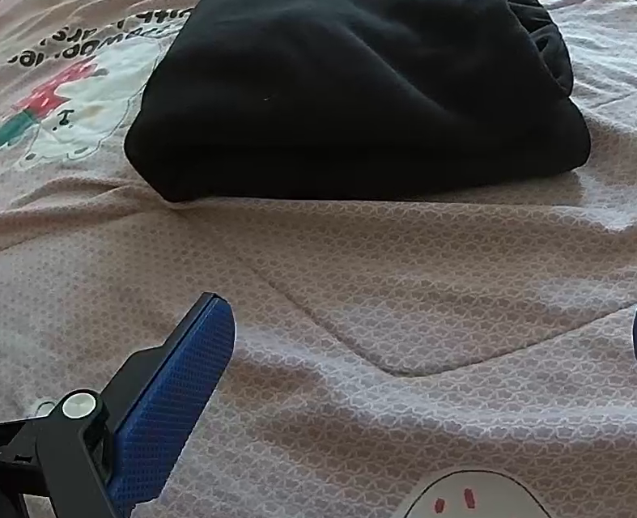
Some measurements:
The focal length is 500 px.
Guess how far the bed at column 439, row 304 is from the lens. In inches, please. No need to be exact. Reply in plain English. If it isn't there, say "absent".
Along the camera's viewing axis, the bed at column 439, row 304 is 7 inches out.
